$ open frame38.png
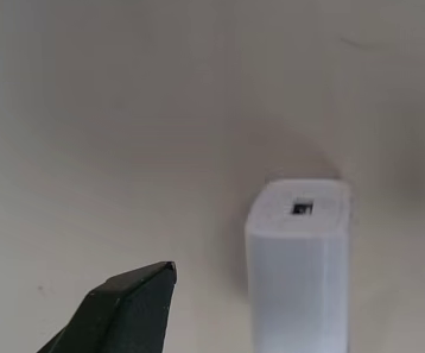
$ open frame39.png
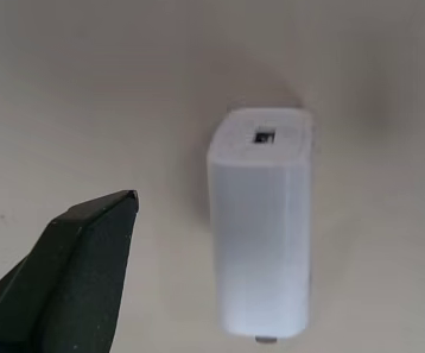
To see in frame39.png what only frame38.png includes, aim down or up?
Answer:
Up.
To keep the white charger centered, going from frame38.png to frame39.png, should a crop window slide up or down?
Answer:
Up.
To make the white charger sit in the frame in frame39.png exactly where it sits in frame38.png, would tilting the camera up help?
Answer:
Yes.
